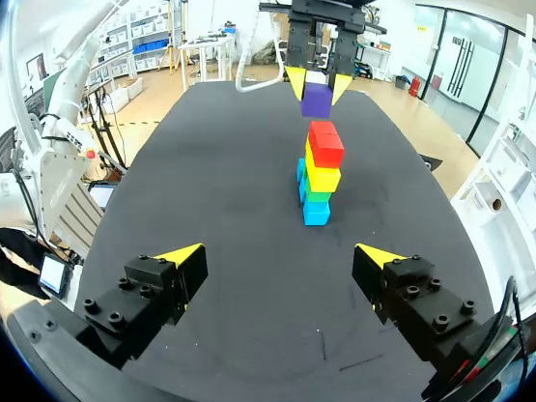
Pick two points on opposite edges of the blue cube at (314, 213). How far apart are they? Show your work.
Real size ≈ 3.5 cm
Opposite edges: (303, 213), (329, 213)
Size in pixels = 329 - 303 = 26 px
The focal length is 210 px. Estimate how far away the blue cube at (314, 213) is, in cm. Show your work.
Distance = focal length * real size / size in pixels = 210 * 3.5 / 26 = 28.3 cm
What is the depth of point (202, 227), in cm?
26.1
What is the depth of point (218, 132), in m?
0.429
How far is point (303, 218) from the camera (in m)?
0.292
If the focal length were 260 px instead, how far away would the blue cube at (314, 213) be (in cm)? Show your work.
Distance = focal length * real size / size in pixels = 260 * 3.5 / 26 = 35.0 cm
